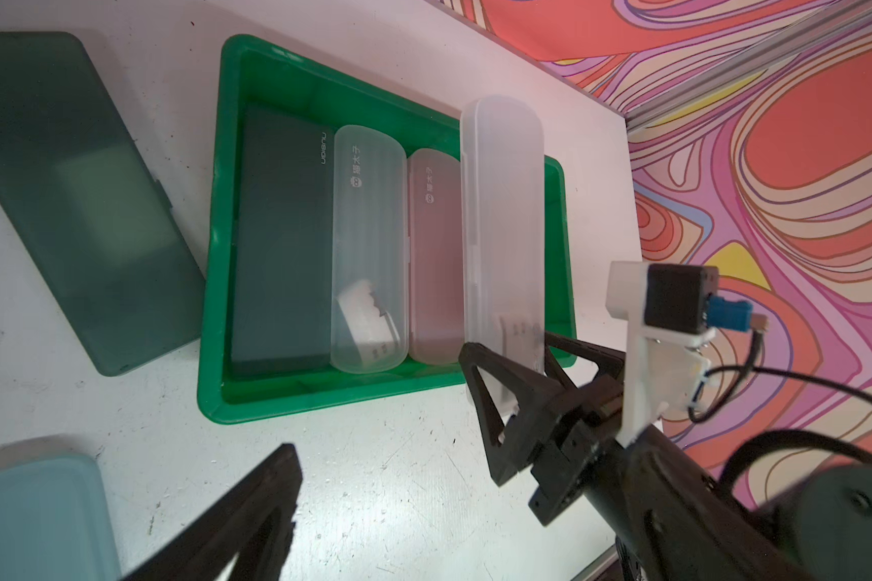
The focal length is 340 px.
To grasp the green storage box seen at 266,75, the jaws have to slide left.
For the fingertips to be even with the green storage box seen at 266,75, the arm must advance 23.1 cm.
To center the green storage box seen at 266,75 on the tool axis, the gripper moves 14.9 cm left and 9.6 cm up.
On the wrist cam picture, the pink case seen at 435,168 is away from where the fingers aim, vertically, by 1.4 cm up.
